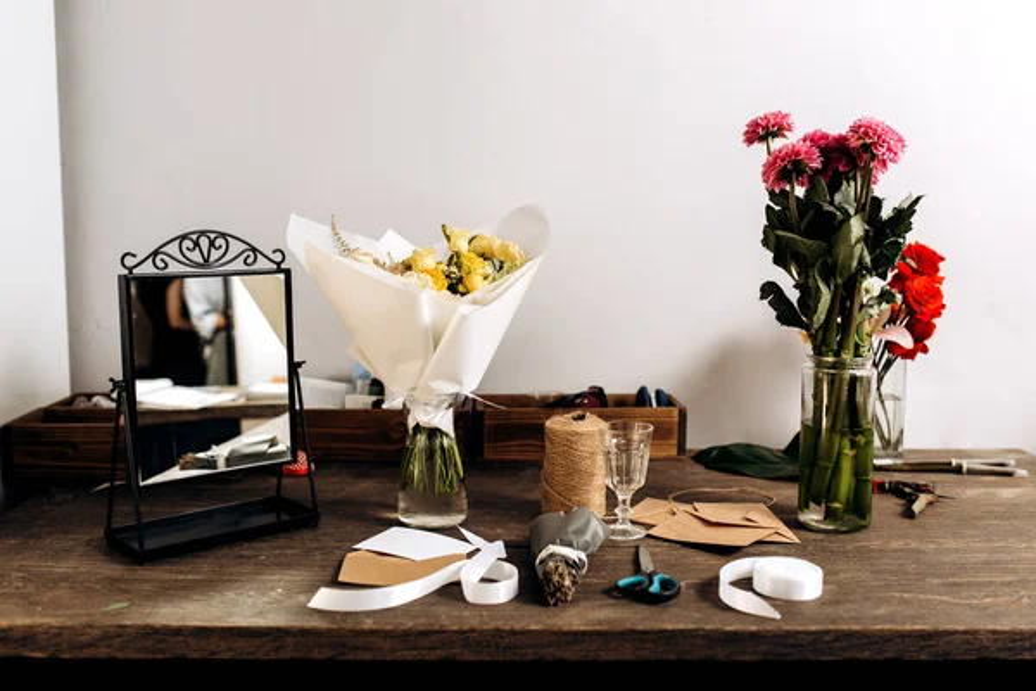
true distance the clear glass jar vase near 836,444 to the white satin ribbon near 434,583 (meters) = 0.53
the wooden box near 532,418 camera distance (meters) = 2.12
estimated depth of the pink chrysanthemum bouquet near 833,294 (meters) = 1.82
